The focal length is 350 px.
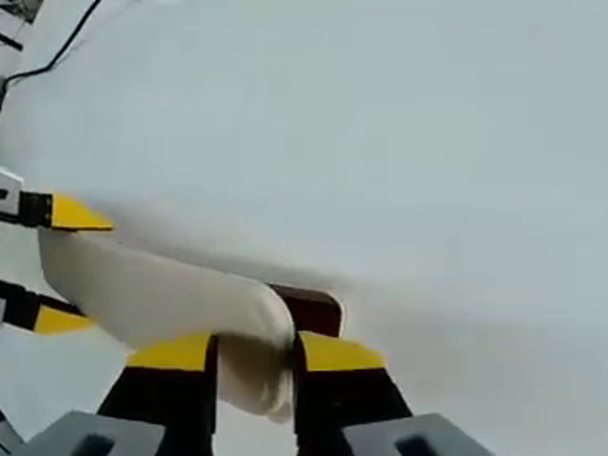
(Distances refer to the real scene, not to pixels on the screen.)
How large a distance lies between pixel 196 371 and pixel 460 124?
17.2cm

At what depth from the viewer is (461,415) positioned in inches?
6.17

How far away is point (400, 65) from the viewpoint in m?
0.190

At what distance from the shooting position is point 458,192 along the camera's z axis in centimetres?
17.3

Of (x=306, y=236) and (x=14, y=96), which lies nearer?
(x=306, y=236)

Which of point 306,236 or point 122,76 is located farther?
point 122,76

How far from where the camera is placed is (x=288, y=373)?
11.7cm

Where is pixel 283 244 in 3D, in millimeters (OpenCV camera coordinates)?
(-12, 10, 208)

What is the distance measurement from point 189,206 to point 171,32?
17.5 cm

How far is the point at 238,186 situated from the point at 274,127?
45 mm

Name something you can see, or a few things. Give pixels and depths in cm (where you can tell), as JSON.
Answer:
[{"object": "case", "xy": [171, 298], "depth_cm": 14.5}, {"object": "black cable", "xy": [84, 19]}]

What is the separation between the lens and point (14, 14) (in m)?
1.280

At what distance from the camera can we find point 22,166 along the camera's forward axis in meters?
0.373

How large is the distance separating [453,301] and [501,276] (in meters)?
0.028

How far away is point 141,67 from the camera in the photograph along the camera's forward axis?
0.933 ft

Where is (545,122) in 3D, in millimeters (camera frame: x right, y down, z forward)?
(136, -50, 155)

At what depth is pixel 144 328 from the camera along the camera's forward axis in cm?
15.5

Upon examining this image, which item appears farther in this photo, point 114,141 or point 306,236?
point 114,141
